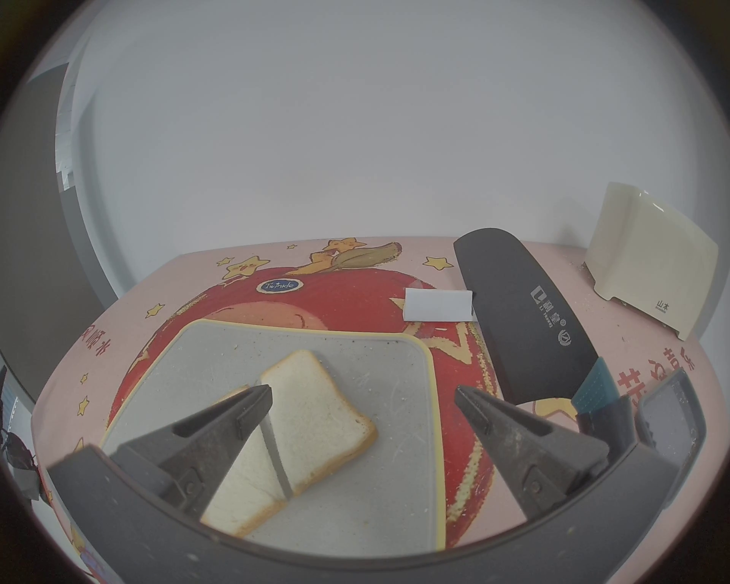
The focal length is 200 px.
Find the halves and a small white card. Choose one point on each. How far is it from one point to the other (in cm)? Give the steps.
Halves: pixel (315, 414), depth ≈ 10.8 cm
Small white card: pixel (438, 304), depth ≈ 16.3 cm
Difference across the image ≈ 11.4 cm
Depth difference = 16.3 - 10.8 = 5.5 cm
Total distance = √(difference across the image² + depth difference²) = √(11.4² + 5.5²) = 12.7 cm
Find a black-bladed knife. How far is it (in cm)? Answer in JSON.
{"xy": [524, 311], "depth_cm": 10.6}
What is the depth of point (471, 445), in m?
0.09
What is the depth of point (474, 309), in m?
0.15
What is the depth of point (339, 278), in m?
0.25
